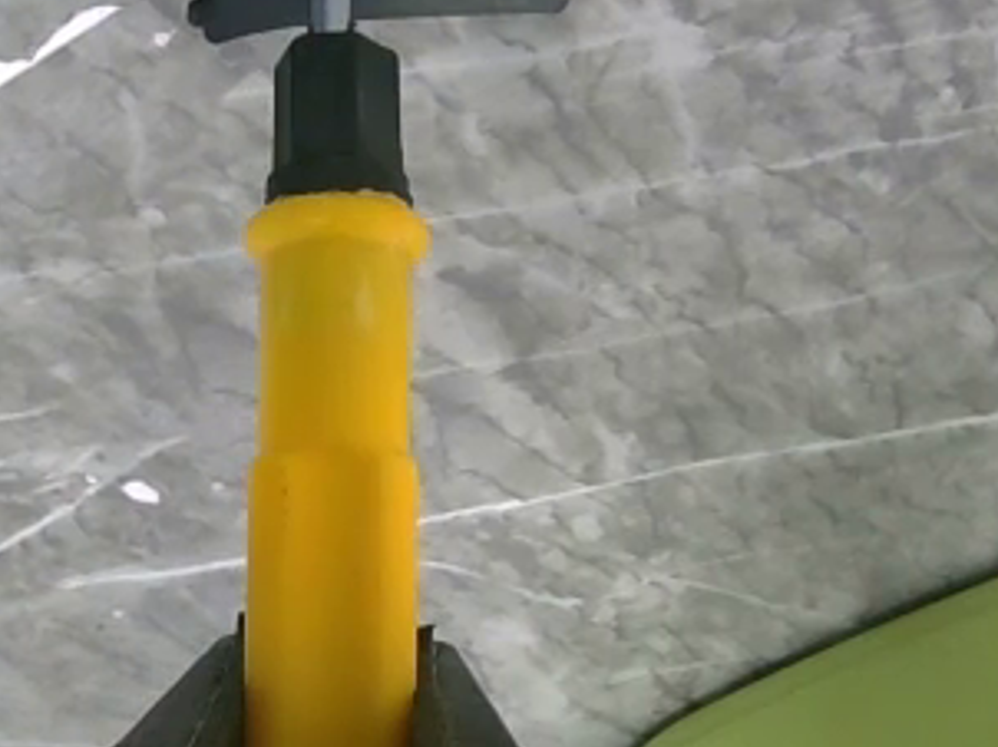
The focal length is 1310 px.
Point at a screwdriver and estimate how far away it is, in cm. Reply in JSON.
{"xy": [335, 242], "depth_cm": 12.7}
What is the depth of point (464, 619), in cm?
30.9
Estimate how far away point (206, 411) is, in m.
0.251
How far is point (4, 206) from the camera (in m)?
0.213
